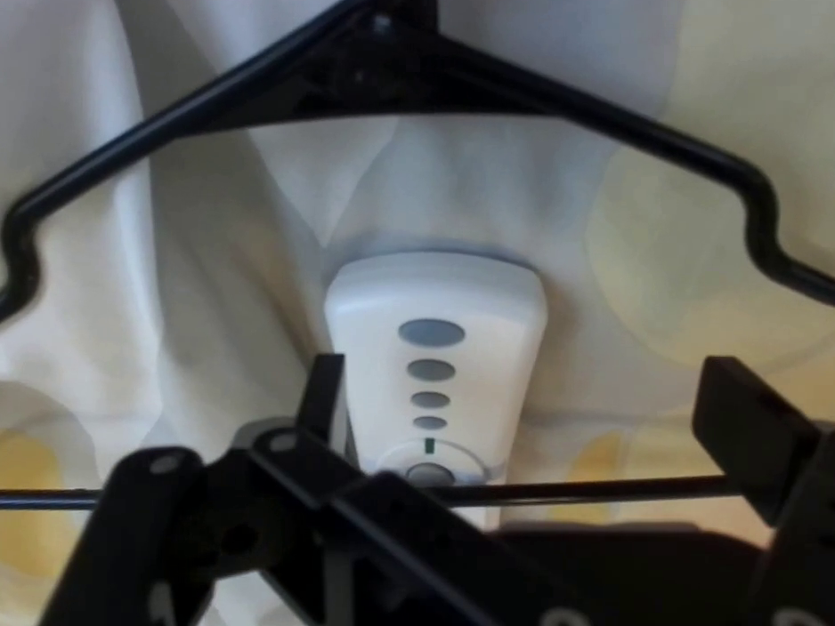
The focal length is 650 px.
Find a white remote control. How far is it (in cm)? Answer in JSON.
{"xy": [436, 342], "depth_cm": 17.5}
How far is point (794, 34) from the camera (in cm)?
13.6
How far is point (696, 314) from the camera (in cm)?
17.8
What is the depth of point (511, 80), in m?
0.132
